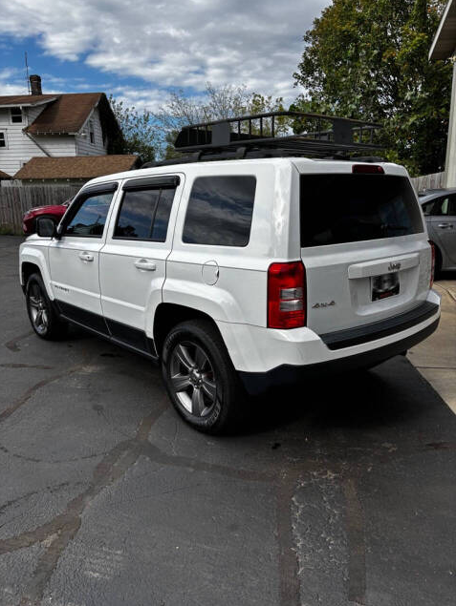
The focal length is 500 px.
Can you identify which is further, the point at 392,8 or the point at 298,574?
the point at 392,8

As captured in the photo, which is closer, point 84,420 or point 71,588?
point 71,588

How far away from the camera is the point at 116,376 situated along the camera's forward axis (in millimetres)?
4738

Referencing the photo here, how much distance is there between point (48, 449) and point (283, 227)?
216 centimetres

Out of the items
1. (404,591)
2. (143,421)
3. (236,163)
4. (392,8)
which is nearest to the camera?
(404,591)

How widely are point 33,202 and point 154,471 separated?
20.4 meters

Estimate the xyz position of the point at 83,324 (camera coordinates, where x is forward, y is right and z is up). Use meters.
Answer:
(4.89, -1.42, -0.22)

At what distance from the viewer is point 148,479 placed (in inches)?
118

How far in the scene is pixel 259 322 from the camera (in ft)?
9.51

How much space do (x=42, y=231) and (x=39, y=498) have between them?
3.13m

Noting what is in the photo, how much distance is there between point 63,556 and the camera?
236 centimetres

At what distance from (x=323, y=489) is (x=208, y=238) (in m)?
1.70

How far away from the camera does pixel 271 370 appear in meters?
2.91

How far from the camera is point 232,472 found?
10.1ft

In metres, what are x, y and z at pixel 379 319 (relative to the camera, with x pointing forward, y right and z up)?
(3.31, 1.01, -0.11)

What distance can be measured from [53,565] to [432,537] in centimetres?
183

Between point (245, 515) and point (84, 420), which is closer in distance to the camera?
point (245, 515)

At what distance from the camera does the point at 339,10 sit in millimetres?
28800

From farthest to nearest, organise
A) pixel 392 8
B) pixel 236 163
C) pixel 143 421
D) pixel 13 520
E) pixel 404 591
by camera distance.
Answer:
pixel 392 8 → pixel 143 421 → pixel 236 163 → pixel 13 520 → pixel 404 591

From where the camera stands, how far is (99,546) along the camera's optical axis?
243cm

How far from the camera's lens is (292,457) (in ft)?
10.6

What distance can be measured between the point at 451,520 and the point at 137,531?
163cm

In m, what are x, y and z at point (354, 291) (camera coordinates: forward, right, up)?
(3.09, 0.79, 0.07)
